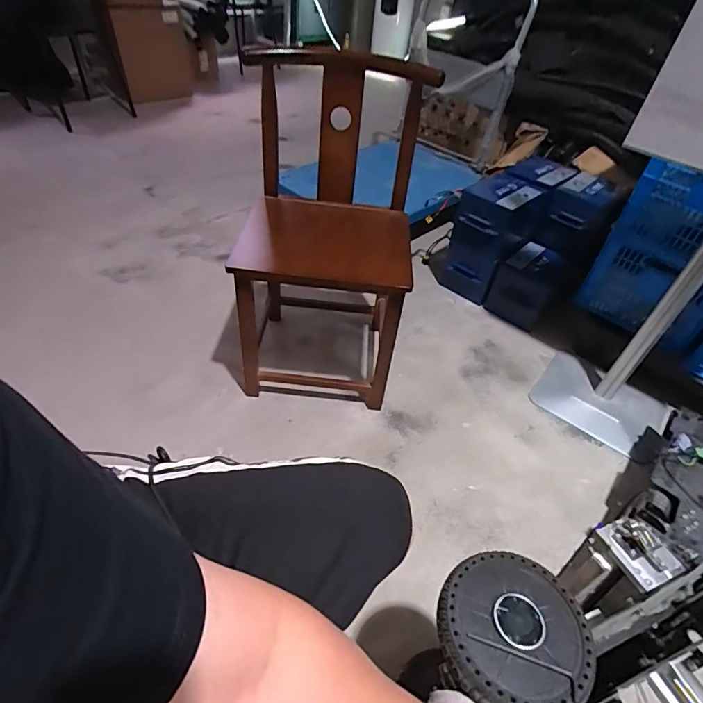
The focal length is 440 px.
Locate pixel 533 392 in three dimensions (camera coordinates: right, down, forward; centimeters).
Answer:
(54.5, 12.4, 131.0)

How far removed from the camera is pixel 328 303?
1.435m

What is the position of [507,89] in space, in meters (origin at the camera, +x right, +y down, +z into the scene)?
(0.665, -1.118, 1.868)

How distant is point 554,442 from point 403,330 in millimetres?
571

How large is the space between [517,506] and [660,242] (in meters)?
0.826

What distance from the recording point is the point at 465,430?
3.926 ft

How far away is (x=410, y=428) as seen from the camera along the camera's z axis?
118.1cm

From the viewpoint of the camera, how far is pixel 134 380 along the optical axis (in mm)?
1199

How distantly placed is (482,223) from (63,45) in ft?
5.749

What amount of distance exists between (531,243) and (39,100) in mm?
2387

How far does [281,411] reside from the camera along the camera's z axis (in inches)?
46.08

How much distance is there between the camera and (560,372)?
135.2 cm

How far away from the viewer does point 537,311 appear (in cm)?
151.1

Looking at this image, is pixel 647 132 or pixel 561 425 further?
pixel 561 425

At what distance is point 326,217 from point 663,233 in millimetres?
914

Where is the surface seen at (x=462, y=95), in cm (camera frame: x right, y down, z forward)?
(56.9, -130.7, 223.5)

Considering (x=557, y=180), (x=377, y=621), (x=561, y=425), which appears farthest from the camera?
(x=557, y=180)

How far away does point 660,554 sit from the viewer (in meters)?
0.603

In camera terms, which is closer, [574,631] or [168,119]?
[574,631]

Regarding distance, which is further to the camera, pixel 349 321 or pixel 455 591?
pixel 349 321

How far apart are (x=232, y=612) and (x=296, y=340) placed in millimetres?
1181

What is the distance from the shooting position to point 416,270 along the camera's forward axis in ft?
5.602

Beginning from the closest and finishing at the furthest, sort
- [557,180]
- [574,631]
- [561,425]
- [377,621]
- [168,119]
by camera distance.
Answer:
[574,631] → [377,621] → [561,425] → [557,180] → [168,119]
